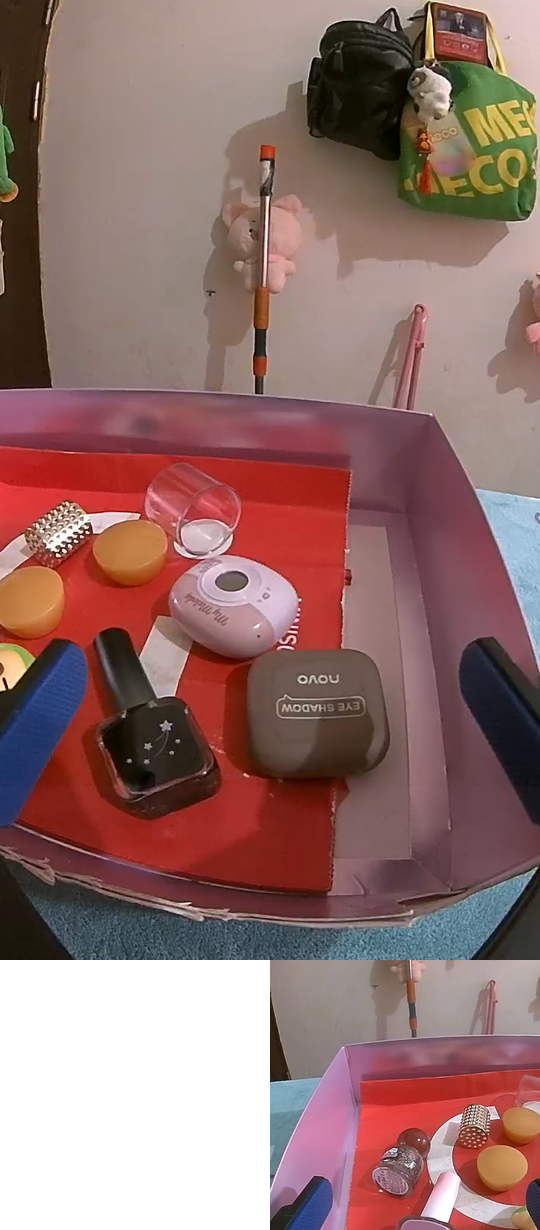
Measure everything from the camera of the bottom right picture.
Set the gripper width for the studded gold cylinder at (474, 1126): how wide is it? Answer in a sentence.
Answer:
The width across the studded gold cylinder at (474, 1126) works out to 2.5 centimeters.
What does the studded gold cylinder at (474, 1126) measure lengthwise? Answer in a sentence.
Answer:
Judging from the image, the studded gold cylinder at (474, 1126) is about 3.9 centimeters long.
Can you tell how far the glitter bottle at (397, 1170) is from the camera? Answer in a sentence.
Answer:
The range from the camera to the glitter bottle at (397, 1170) is 16.0 centimeters.
